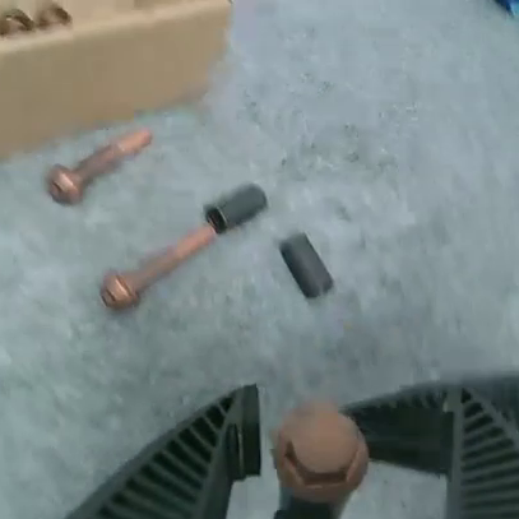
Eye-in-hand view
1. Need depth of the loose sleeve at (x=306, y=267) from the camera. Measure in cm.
approx. 32.6 cm
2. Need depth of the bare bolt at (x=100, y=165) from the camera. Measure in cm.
approx. 31.3 cm
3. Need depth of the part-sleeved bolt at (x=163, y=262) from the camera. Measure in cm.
approx. 30.1 cm
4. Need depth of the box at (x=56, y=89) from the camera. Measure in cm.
approx. 28.2 cm
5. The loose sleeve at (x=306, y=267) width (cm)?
approx. 1.8 cm
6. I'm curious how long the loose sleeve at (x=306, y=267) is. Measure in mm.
approx. 39 mm
